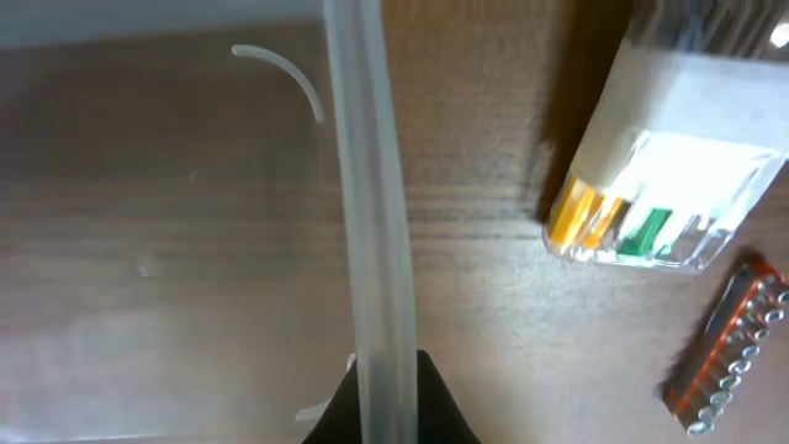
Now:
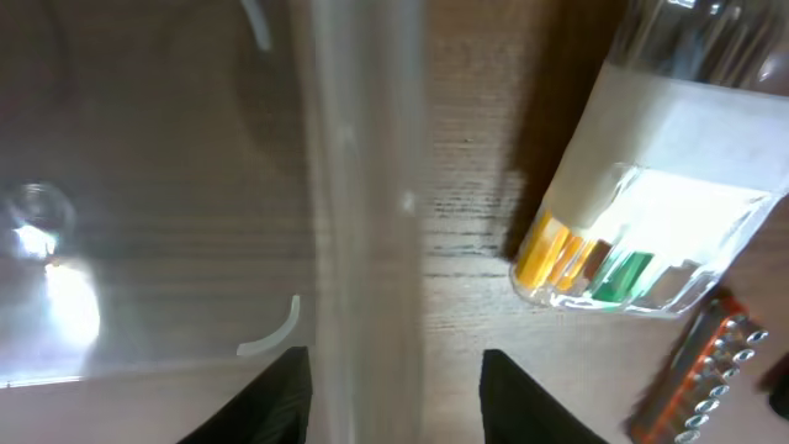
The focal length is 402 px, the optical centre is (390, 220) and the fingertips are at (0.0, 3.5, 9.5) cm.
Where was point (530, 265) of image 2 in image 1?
[560, 225]
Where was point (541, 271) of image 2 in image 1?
[570, 230]
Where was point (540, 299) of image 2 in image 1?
[569, 253]
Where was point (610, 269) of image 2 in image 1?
[632, 225]
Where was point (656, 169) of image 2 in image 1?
[667, 132]
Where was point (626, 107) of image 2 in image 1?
[640, 78]
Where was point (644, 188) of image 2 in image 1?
[658, 149]
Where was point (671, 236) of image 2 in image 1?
[686, 192]
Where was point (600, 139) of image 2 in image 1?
[619, 106]
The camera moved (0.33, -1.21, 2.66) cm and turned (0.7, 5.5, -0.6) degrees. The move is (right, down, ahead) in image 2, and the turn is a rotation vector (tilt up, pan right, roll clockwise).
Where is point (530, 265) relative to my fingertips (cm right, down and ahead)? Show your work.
Same point in image 1: (560, 225)
Lens distortion: small
Without the rotation = (560, 225) rotated by (-0.7, -5.5, 0.6) degrees = (516, 231)
Shift in y = 231 − 265 = -34 px
Pixels from centre = 231 − 220 = 11 px
Depth = (focal length × move down − pixels from centre × move ahead) / shift = (402 × (-1.21) − 11 × 2.66) / (-34) = (-486.42 − 29.26) / (-34) = -515.68 / (-34) = 15.2 cm
Right of the camera = (x − centre x) × depth / focal length = (530 − 390) × 15.2 / 402 = 5.3 cm
Down from the camera = (y − centre y) × depth / focal length = (265 − 220) × 15.2 / 402 = 1.7 cm
From the fingertips = (right, down, depth) − fingertips = (5.3, 1.7, 15.2) − (0.0, 3.5, 9.5) = (5.3, -1.8, 5.7) cm
Between the fingers? no
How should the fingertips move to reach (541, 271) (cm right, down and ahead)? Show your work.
Same point in image 1: (570, 230)
Lens distortion: small
Without the rotation = (570, 230) rotated by (-0.7, -5.5, 0.6) degrees = (525, 236)
Shift in y = 236 − 271 = -35 px
Pixels from centre = 236 − 220 = 16 px
Depth = (focal length × move down − pixels from centre × move ahead) / shift = (402 × (-1.21) − 16 × 2.66) / (-35) = (-486.42 − 42.56) / (-35) = -528.98 / (-35) = 15.1 cm
Right of the camera = (x − centre x) × depth / focal length = (541 − 390) × 15.1 / 402 = 5.7 cm
Down from the camera = (y − centre y) × depth / focal length = (271 − 220) × 15.1 / 402 = 1.9 cm
From the fingertips = (right, down, depth) − fingertips = (5.7, 1.9, 15.1) − (0.0, 3.5, 9.5) = (5.7, -1.6, 5.6) cm
Between the fingers? no
